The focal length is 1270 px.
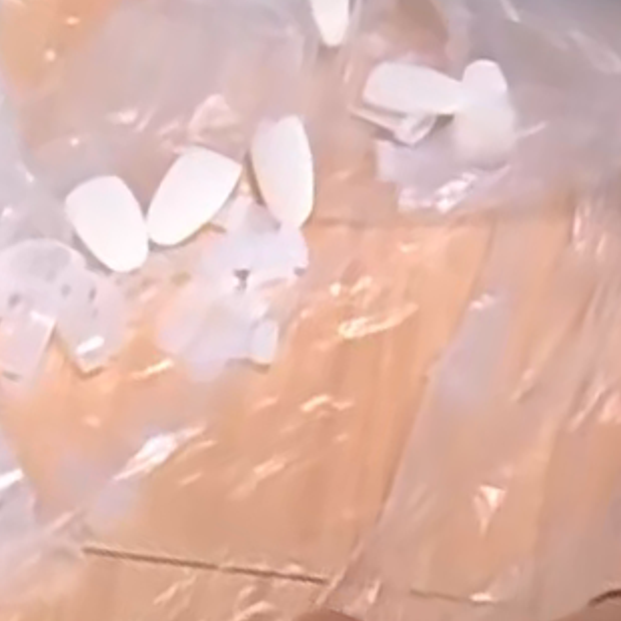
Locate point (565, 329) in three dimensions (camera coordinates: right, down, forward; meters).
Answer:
(0.087, 0.006, 0.440)

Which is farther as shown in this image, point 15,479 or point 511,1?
point 511,1

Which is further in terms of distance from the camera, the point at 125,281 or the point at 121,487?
the point at 125,281

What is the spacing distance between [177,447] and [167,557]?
0.037 meters

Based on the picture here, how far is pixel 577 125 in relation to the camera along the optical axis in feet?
1.520

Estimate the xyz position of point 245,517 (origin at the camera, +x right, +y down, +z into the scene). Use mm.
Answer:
(-20, 64, 406)

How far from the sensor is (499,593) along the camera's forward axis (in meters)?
0.391

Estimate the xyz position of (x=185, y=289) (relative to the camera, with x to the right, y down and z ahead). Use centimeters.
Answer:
(-4.5, -0.8, 45.4)

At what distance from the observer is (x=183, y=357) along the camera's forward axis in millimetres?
440

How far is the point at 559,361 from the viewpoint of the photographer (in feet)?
1.412

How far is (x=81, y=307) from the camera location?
1.457 ft

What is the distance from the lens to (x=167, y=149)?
498 mm

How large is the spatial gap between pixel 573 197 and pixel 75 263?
0.604 ft

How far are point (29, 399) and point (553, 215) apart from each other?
0.202m

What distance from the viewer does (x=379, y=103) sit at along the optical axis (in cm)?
50.4

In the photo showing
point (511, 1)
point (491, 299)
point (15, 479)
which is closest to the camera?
point (15, 479)

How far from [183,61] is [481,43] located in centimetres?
12.5

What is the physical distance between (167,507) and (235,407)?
43mm

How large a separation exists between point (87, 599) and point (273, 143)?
18.4 centimetres

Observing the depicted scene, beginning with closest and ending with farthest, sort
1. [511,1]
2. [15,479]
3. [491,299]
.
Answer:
[15,479] < [491,299] < [511,1]

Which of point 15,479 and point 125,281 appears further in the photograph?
point 125,281

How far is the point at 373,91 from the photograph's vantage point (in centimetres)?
50.3

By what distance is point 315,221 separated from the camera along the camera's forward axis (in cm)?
48.2
